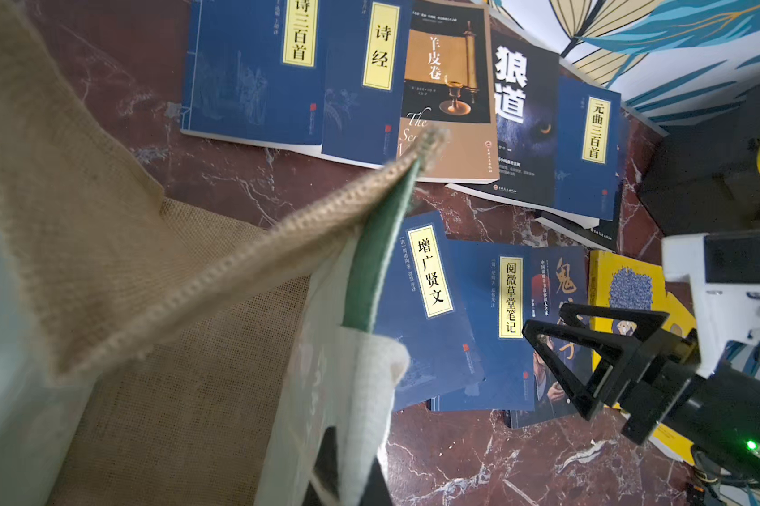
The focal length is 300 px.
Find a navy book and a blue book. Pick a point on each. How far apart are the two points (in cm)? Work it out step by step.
Navy book: at (422, 316), depth: about 33.6 cm
Blue book: at (267, 95), depth: about 28.7 cm
Offset across the image: about 26.0 cm
Depth offset = 33.6 - 28.7 = 4.9 cm
Straight-line distance = sqrt(offset across the image^2 + depth offset^2) = sqrt(26.0^2 + 4.9^2) = 26.5 cm
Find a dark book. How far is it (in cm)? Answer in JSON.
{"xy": [556, 265], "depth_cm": 40.8}
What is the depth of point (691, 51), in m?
0.442
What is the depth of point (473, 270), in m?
0.365
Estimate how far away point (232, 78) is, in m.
0.281
